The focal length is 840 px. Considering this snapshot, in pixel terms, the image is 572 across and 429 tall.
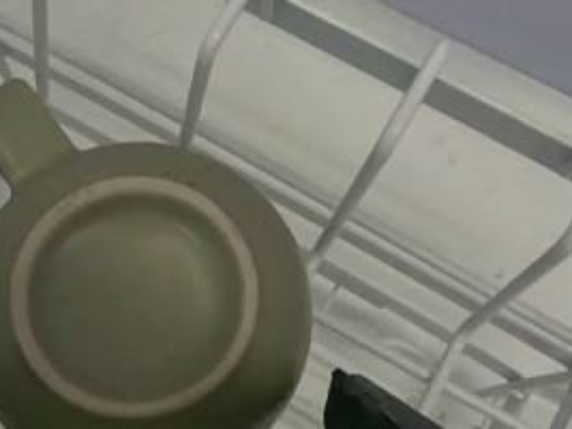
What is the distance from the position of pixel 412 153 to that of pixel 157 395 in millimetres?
330

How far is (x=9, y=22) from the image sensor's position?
435mm

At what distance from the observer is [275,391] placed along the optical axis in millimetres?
145

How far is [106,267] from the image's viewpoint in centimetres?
13.9

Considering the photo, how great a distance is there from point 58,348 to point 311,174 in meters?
0.311

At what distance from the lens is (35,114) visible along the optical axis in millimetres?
154

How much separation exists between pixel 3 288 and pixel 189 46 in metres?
0.329

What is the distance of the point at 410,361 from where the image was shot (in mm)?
416

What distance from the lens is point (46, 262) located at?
138 mm

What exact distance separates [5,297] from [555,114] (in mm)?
387

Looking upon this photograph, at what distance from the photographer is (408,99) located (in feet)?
0.521

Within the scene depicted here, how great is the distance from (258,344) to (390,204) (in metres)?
0.306

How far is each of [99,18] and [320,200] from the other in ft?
0.506

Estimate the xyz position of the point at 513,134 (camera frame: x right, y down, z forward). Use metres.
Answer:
(0.048, -0.017, 0.193)

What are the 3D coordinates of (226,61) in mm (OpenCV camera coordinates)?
(-33, -80, 450)

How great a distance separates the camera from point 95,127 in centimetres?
42.6

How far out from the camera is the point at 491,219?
1.451 feet

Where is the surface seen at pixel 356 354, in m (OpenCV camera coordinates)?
(0.034, 0.069, 0.414)
